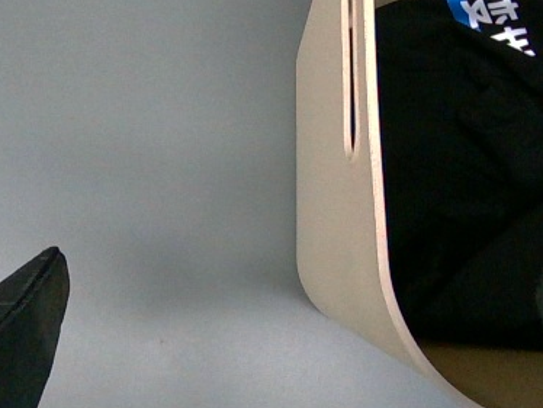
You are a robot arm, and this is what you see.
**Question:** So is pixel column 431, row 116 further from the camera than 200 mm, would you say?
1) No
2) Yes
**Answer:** 2) Yes

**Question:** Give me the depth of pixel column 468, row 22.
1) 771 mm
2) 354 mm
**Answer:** 2) 354 mm

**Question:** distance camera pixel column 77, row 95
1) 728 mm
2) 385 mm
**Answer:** 2) 385 mm

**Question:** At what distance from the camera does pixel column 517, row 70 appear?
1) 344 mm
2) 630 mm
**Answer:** 1) 344 mm

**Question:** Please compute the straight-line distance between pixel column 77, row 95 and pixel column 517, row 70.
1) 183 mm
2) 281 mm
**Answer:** 2) 281 mm

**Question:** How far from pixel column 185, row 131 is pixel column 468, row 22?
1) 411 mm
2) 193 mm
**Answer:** 2) 193 mm

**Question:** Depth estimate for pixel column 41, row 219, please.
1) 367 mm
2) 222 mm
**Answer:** 1) 367 mm

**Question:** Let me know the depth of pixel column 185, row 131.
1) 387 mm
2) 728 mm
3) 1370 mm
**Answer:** 1) 387 mm

